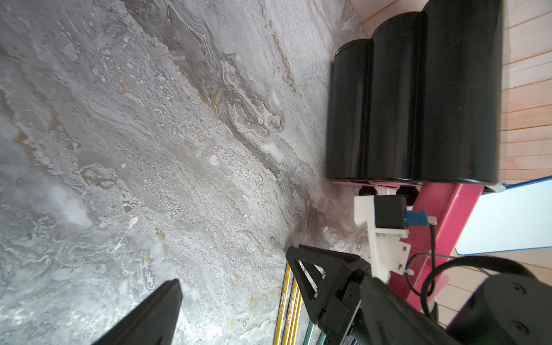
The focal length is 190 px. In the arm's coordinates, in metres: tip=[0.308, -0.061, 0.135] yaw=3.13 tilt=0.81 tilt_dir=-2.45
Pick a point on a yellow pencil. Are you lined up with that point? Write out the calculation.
Yellow pencil: pixel (279, 322)
Where the gripper would land, going straight down: (193, 232)
Offset right in the image ~ 0.113 m
Offset up in the image ~ -0.132 m
Image right, in the arm's axes = (cos(yaw), sin(yaw)) = (cos(3.13), sin(3.13)) = (-1.000, 0.012)
Image up, in the arm's axes = (-sin(yaw), cos(yaw)) = (-0.012, -1.000)
Move = offset right * image right + offset up * image up = 0.113 * (-1.000, 0.012) + (-0.132) * (-0.012, -1.000) = (-0.111, 0.133) m
Goal = tip + move = (0.308, -0.061) + (-0.111, 0.133) = (0.197, 0.072) m
Distance to move = sqrt((-0.111)**2 + 0.133**2) = 0.173 m
Lined up (within 0.02 m)? 0.173 >= 0.02, so no
